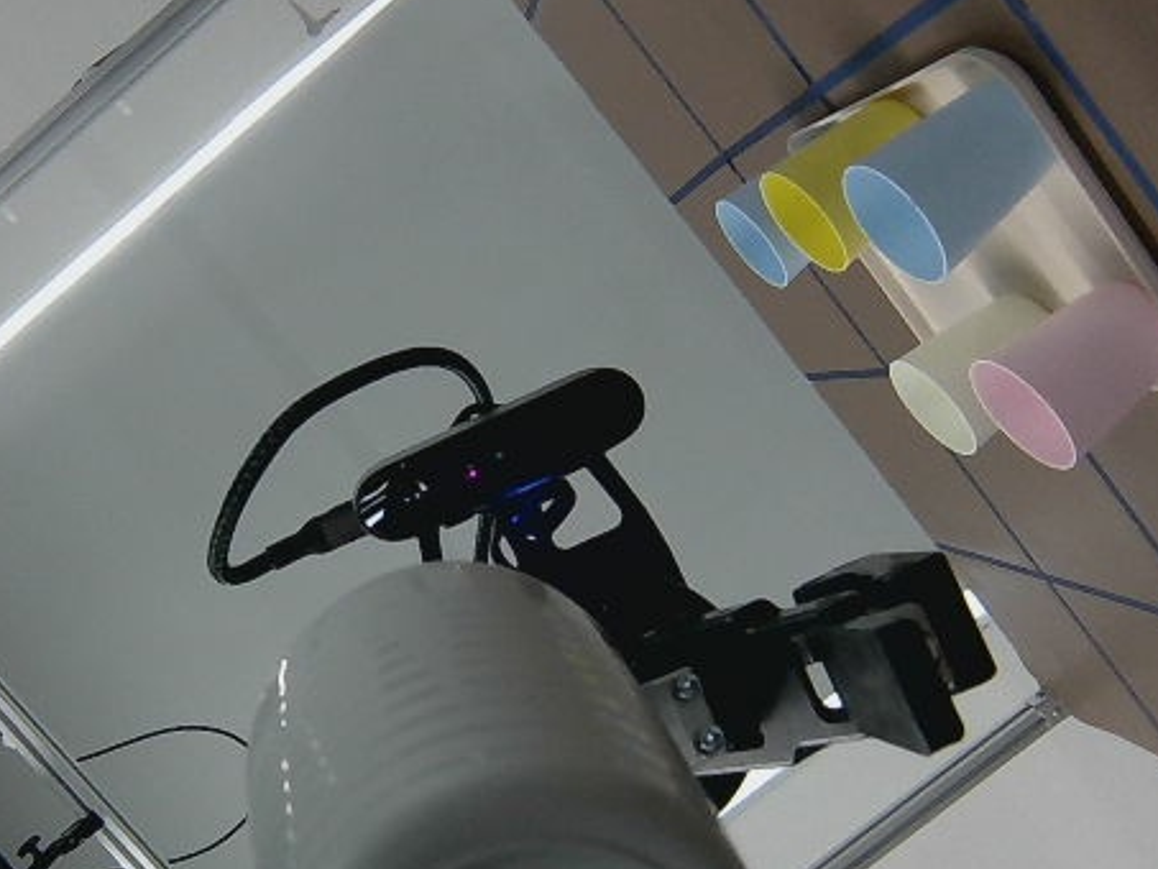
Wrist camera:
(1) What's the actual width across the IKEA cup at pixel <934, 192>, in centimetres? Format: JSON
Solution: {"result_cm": 6.3}
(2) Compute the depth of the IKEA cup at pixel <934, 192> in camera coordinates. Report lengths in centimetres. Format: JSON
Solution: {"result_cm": 58.1}
